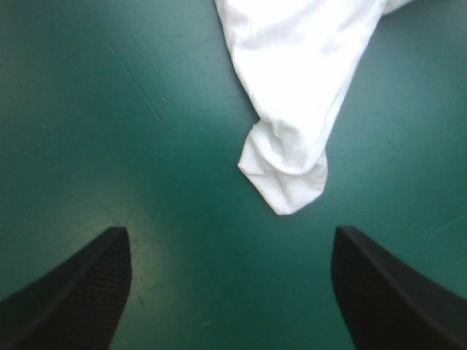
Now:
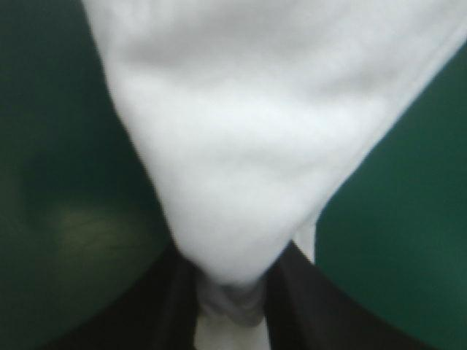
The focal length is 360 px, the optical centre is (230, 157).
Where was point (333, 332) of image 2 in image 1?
on the gripper
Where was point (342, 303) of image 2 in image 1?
on the gripper
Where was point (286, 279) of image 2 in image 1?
on the gripper
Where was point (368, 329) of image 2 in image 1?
on the gripper
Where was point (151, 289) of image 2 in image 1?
on the gripper
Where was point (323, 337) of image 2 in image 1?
on the gripper
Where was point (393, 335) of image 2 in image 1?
on the gripper
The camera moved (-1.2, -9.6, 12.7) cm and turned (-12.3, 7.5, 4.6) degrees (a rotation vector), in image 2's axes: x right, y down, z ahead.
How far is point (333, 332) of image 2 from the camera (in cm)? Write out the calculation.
Match in image 1: it moves with the camera, so can't triangulate
Depth ≈ 6.3 cm
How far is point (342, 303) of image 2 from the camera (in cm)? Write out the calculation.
Match in image 1: it moves with the camera, so can't triangulate
Depth ≈ 7.4 cm
